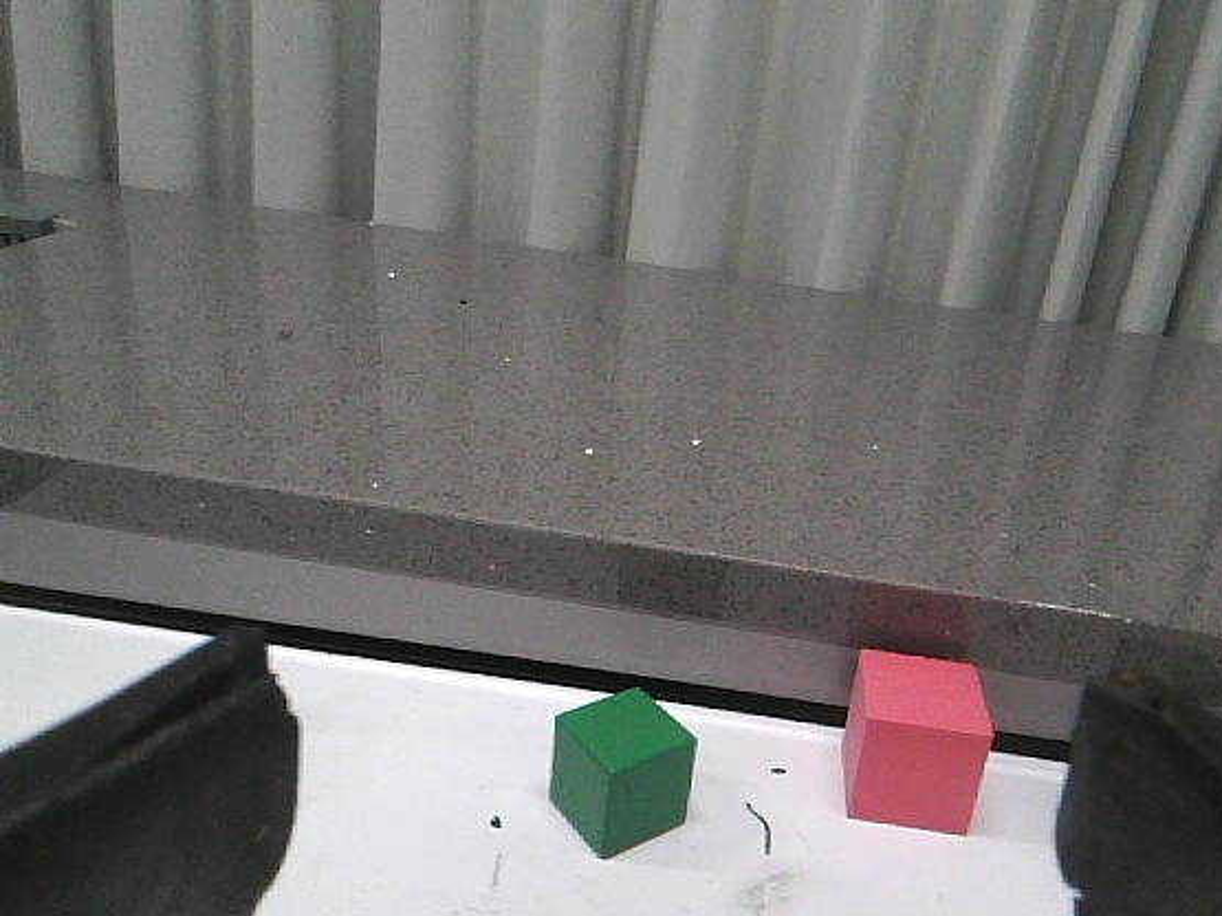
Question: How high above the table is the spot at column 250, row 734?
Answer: 12.0 inches

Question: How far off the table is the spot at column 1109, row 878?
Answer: 11.7 inches

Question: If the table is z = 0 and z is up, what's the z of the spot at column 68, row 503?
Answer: 2.6 inches

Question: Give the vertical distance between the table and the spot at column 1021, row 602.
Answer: 3.7 inches

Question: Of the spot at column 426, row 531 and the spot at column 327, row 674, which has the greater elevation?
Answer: The spot at column 426, row 531

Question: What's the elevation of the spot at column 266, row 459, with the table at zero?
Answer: 3.7 inches

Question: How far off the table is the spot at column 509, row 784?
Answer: 0.0 inches

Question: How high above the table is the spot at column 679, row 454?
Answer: 3.7 inches

